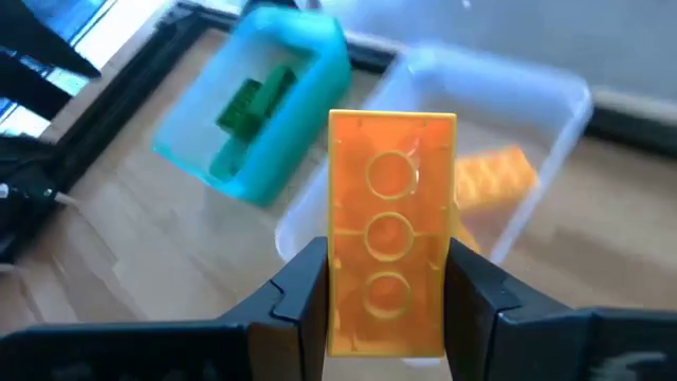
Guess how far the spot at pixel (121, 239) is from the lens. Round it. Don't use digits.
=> Thirty-eight centimetres.
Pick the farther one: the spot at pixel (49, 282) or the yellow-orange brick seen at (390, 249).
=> The spot at pixel (49, 282).
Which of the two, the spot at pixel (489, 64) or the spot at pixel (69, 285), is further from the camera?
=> The spot at pixel (69, 285).
